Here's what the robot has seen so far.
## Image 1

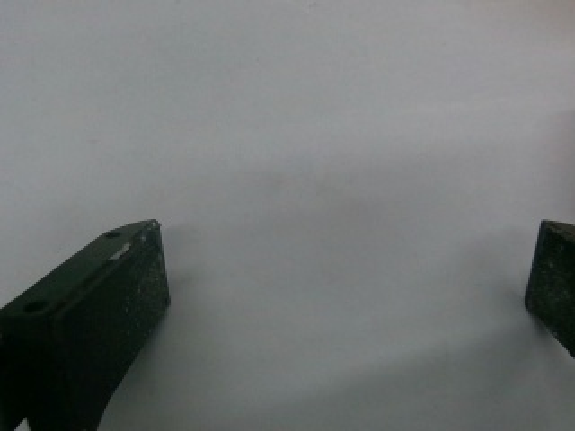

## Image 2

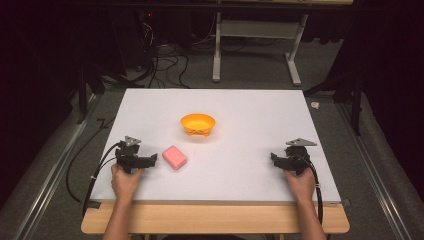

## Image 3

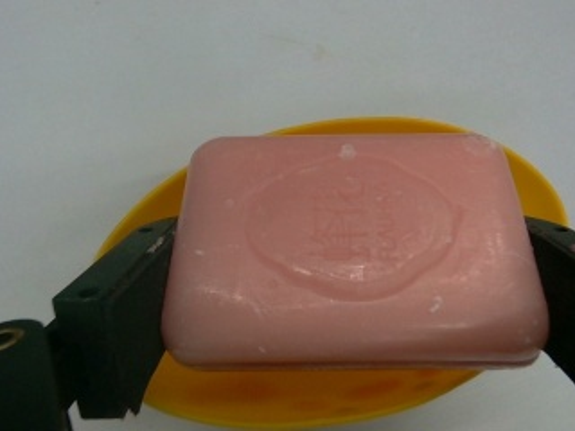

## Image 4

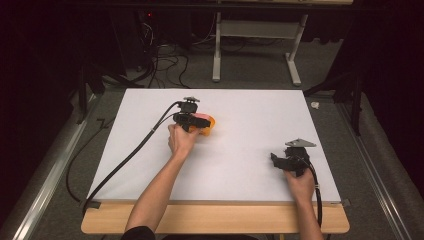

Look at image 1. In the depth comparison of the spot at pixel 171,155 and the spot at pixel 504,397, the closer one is the spot at pixel 504,397.
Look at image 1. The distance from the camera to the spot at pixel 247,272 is 4.0in.
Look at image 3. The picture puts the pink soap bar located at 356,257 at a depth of 2.8in.
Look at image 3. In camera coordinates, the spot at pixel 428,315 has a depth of 2.7in.
